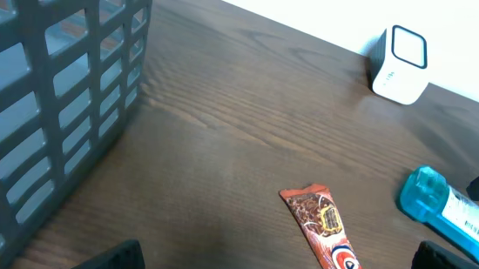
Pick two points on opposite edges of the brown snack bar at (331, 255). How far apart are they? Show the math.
Real span ≈ 3.2 cm
Endpoints: (319, 263), (350, 245)
Apparent span = √((350 − 319)² + (263 − 245)²) = 36 px
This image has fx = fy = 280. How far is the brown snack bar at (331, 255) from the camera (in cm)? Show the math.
Depth = focal length × real span ÷ apparent span = 280 × 3.2 ÷ 36 = 24.9 cm
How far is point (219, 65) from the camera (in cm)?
39.0
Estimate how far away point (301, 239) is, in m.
0.260
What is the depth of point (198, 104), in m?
0.327
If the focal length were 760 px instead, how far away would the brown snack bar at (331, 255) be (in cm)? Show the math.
Depth = focal length × real span ÷ apparent span = 760 × 3.2 ÷ 36 = 67.6 cm
